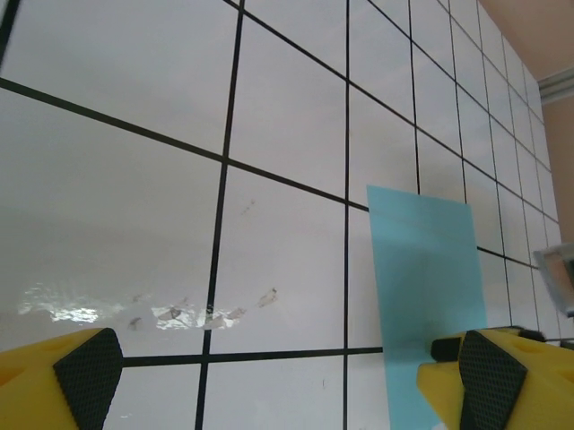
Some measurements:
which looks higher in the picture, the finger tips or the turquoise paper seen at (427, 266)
In the picture, the turquoise paper seen at (427, 266) appears higher than the finger tips.
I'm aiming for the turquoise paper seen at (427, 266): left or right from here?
Looks like right.
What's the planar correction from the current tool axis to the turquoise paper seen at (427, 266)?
You'd move 0.122m to the right and 0.104m down.
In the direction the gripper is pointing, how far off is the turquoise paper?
About 0.190m along the axis.
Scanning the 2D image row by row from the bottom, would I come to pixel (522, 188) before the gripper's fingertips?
No.
